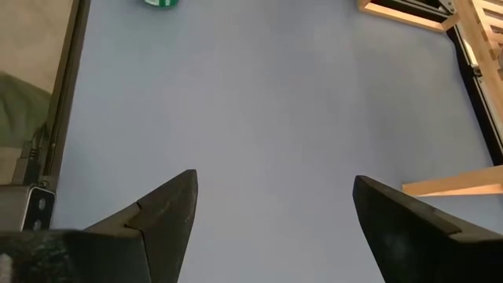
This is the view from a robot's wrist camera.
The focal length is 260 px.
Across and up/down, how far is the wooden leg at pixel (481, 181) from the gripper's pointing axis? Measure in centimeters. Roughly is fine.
right: 26, down: 9

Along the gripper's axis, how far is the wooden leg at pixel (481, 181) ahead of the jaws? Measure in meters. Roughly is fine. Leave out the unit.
0.17

